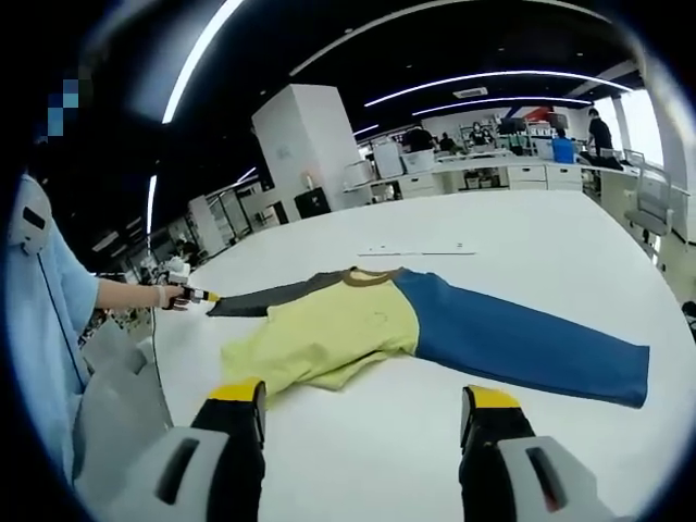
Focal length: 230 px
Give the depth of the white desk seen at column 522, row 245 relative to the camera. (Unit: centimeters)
38.9
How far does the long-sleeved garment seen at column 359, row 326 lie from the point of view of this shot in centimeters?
33.2
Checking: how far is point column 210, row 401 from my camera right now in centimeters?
7.1
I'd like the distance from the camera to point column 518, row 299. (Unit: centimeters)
27.3
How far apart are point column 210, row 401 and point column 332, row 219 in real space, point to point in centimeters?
117.0
